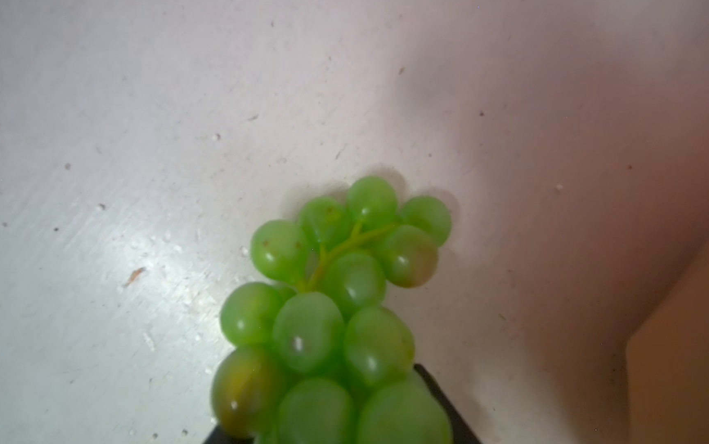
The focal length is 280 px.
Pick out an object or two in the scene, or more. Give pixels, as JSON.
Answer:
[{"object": "green grapes", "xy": [331, 320]}]

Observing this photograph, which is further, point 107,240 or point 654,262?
point 654,262

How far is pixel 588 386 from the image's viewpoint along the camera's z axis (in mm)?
128

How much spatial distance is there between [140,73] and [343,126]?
7.3cm

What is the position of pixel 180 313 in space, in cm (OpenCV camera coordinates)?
(-6.7, 3.3, 10.2)

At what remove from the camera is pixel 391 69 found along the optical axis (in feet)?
0.34

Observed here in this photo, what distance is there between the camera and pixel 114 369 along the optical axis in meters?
0.10

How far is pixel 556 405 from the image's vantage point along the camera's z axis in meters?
0.13

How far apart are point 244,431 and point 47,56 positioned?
0.425 ft

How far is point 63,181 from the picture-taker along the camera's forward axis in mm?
91

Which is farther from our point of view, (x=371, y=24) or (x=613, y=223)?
(x=613, y=223)

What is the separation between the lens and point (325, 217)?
0.291 feet

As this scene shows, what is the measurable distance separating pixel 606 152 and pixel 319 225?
12.3cm

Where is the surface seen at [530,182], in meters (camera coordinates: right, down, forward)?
(0.072, -0.015, 0.118)

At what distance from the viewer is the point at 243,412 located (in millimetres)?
62

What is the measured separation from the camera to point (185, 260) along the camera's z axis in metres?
0.10

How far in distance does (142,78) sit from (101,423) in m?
0.12

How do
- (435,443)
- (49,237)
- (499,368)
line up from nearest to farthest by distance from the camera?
(435,443) → (49,237) → (499,368)
